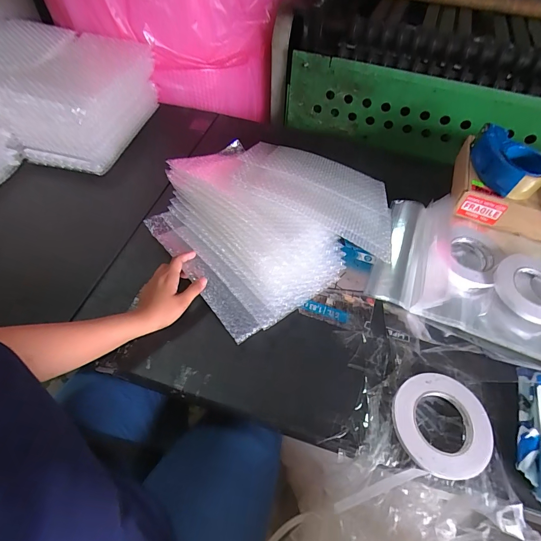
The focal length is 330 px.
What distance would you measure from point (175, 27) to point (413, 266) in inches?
30.22

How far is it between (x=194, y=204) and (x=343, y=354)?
1.199ft

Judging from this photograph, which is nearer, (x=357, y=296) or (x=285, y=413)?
(x=285, y=413)

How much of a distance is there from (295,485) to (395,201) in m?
0.68

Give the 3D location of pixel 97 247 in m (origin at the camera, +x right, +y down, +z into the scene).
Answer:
(-0.426, -0.056, 0.825)

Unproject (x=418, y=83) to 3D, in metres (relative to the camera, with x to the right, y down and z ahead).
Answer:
(0.358, -0.453, 0.809)

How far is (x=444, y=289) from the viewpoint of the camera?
0.54 m

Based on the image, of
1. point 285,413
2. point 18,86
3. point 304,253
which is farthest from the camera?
point 18,86

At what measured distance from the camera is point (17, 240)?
0.81m

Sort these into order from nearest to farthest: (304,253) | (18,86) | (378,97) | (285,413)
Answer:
(285,413) → (304,253) → (18,86) → (378,97)

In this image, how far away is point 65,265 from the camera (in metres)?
0.83

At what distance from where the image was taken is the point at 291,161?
0.68 metres

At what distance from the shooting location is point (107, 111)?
69.4 centimetres

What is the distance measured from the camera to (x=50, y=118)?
0.64 meters

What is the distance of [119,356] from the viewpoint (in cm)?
50.4

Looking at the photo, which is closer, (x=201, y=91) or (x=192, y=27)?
(x=192, y=27)

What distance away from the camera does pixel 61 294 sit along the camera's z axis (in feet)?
2.77

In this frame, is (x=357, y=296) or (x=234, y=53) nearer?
(x=357, y=296)

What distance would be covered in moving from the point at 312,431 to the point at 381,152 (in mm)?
830

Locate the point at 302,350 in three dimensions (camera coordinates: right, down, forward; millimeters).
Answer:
(51, 127, 531)

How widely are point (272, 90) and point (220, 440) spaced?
898mm

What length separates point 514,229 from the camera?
26.57 inches

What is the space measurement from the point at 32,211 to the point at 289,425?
0.76 meters
